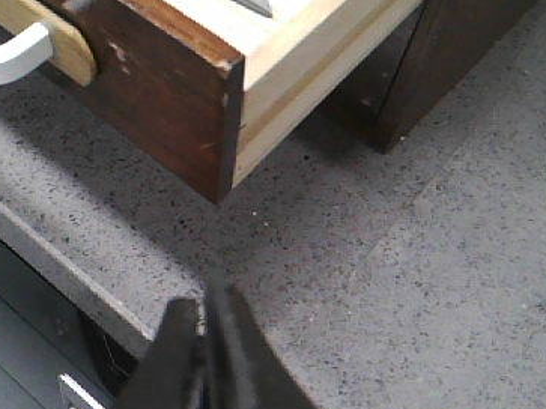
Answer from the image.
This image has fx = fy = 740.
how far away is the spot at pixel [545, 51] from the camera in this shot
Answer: 51.1 cm
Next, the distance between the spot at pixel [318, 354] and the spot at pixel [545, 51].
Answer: 27.8 cm
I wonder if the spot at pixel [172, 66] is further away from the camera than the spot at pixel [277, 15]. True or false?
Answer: false
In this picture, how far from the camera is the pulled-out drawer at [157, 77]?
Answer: 23.5 cm
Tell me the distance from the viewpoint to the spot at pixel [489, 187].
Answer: 43.7 cm
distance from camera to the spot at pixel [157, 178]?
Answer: 40.3 cm
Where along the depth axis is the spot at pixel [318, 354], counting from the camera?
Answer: 36.3 cm
